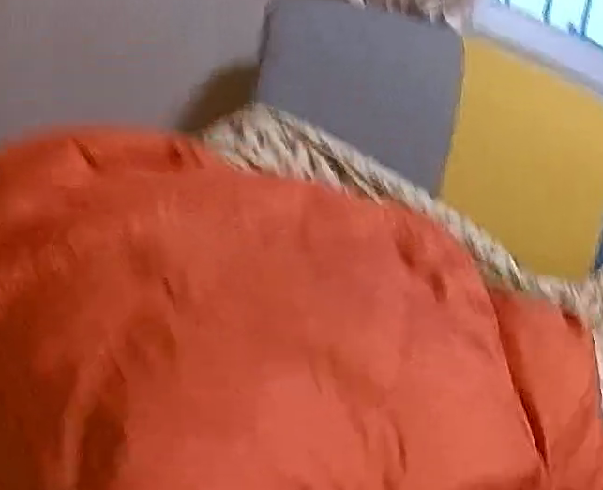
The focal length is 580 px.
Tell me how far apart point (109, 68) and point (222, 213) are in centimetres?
129.8

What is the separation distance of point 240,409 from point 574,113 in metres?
1.191

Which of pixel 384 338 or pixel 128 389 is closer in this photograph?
pixel 128 389

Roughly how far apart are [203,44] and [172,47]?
0.251ft

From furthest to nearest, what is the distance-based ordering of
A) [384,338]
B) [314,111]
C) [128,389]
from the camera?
[314,111]
[384,338]
[128,389]

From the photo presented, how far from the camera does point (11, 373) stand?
0.161 meters

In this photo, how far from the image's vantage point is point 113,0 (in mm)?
1305

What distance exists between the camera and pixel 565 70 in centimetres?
137.2

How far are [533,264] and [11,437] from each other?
1.104m

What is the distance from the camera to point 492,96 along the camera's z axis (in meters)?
1.090

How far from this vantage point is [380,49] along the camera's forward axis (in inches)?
42.36

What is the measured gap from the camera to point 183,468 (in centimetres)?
12.5

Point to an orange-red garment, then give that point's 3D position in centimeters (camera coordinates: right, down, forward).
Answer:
(233, 405), at (-1.7, 4.1, 14.3)

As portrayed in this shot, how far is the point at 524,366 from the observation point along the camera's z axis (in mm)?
256

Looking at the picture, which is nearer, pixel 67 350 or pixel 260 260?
pixel 67 350

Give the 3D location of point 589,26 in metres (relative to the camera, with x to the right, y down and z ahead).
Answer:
(0.893, -0.678, 1.506)

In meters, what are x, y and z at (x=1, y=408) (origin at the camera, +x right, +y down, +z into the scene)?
(-0.091, 0.049, 0.155)

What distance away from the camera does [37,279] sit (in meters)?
0.186
